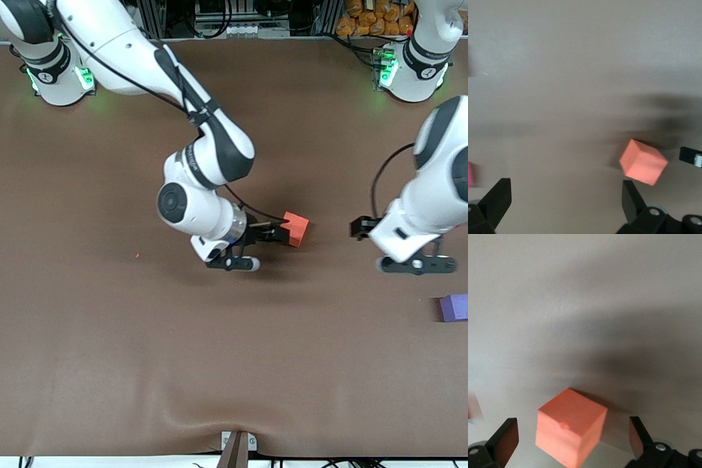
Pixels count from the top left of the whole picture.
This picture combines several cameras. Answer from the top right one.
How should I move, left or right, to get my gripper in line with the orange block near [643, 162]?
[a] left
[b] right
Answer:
[b] right
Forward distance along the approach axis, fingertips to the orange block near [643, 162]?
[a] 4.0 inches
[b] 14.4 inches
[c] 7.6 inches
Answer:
[c] 7.6 inches
